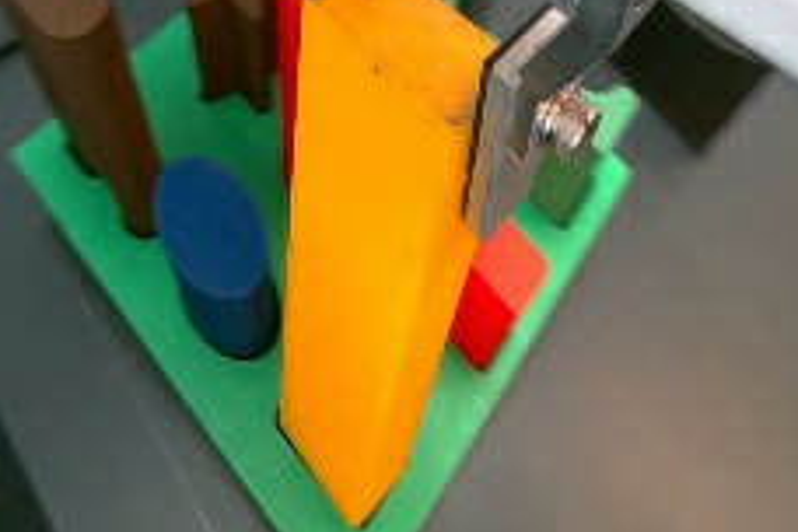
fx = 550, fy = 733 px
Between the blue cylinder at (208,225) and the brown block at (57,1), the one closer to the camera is the brown block.
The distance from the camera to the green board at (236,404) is 0.246 meters.
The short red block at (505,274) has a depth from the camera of 0.223 meters.
